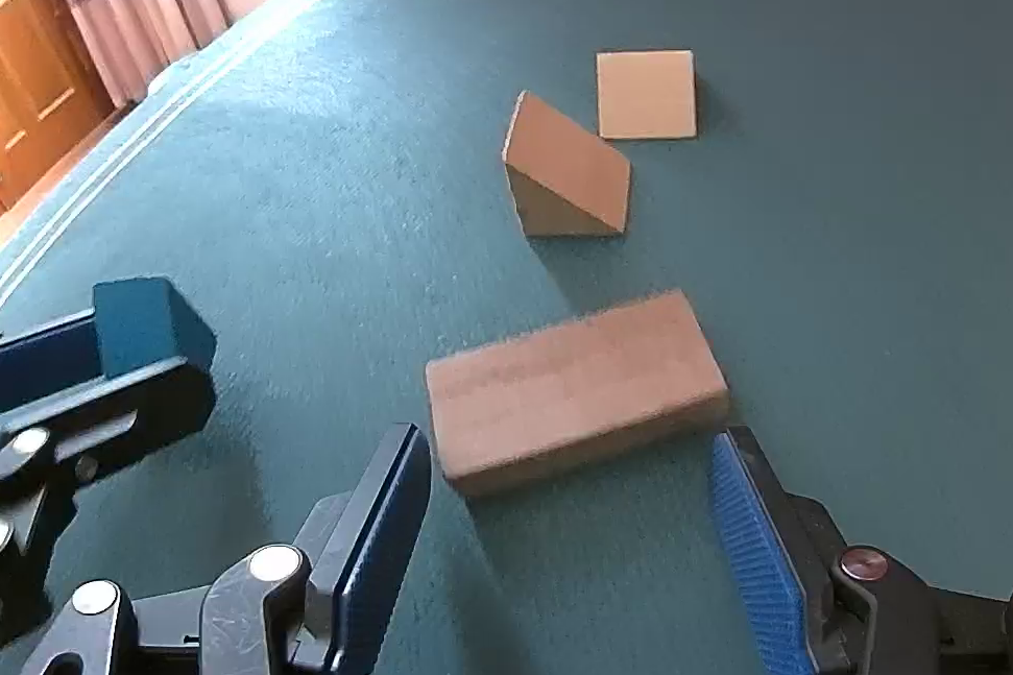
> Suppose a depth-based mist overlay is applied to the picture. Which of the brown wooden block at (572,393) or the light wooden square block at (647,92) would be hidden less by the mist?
The brown wooden block.
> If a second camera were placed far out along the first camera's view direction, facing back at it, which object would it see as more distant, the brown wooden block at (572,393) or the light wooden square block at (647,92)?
The brown wooden block.
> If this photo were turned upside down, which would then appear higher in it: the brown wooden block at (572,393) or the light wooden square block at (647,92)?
The brown wooden block.
